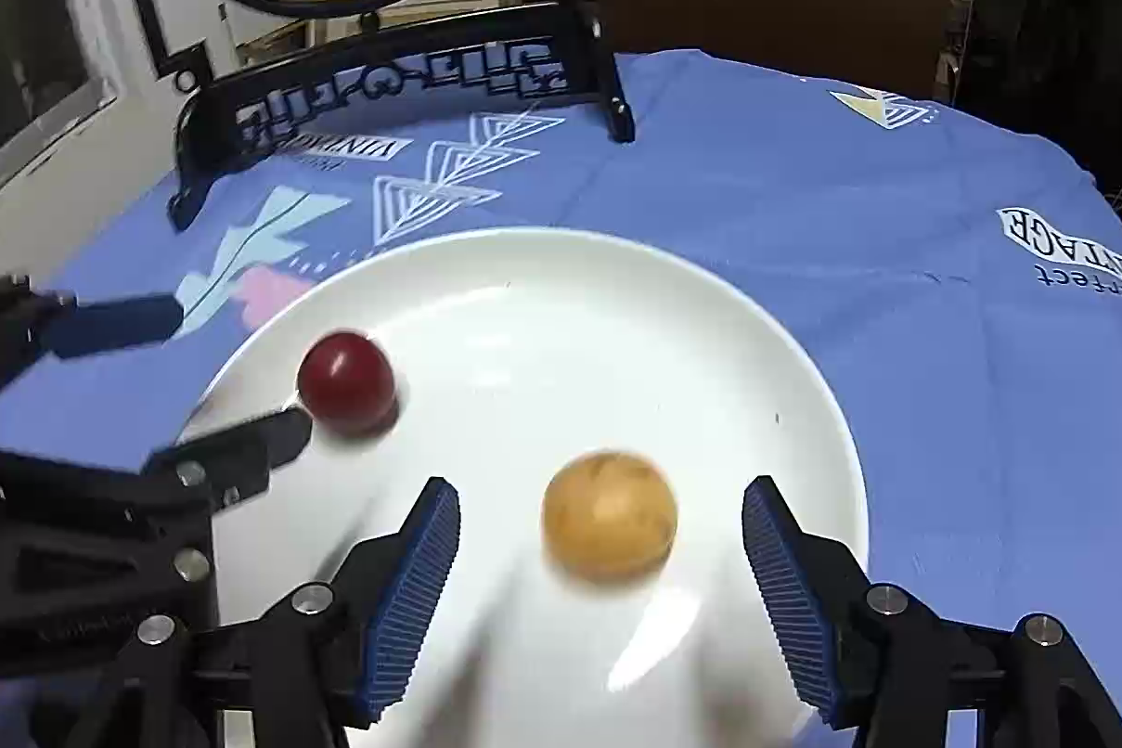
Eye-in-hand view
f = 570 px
Is it false or true that the tan round fruit at pixel [607, 508] lies on the side of the dark red round fruit at pixel [344, 378] opposite the right?

False

Which direction, right or left, must x grow across the image so that the dark red round fruit at pixel [344, 378] gets a smaller x than the tan round fruit at pixel [607, 508]?

Right

If the photo were flipped upside down, which of the dark red round fruit at pixel [344, 378] or the tan round fruit at pixel [607, 508] would end up nearer the top edge?

The tan round fruit

